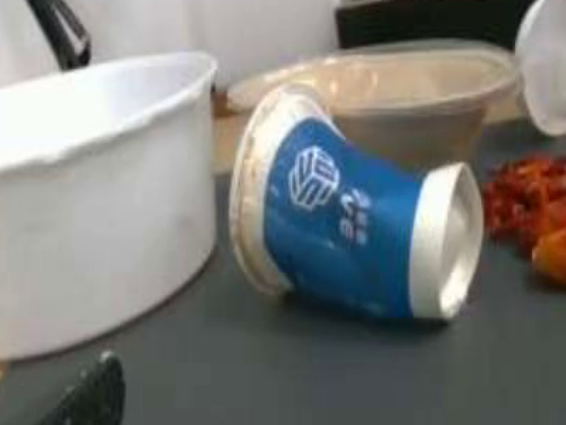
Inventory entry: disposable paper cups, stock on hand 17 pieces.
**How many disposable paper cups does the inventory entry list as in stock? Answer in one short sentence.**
The entry lists 17 pieces in stock.

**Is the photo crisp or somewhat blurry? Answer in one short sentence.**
The photo is somewhat blurry, with soft detail throughout.

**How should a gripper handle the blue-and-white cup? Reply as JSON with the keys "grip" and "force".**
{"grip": "close around the sides of the blue middle section", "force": "gentle, so the thin wall is not crushed"}

**What is the Euclidean distance between pixel (211, 233) and the blue-and-white paper cup located at (356, 220)? Round it.**
16 cm

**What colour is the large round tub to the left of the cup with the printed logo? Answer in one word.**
White

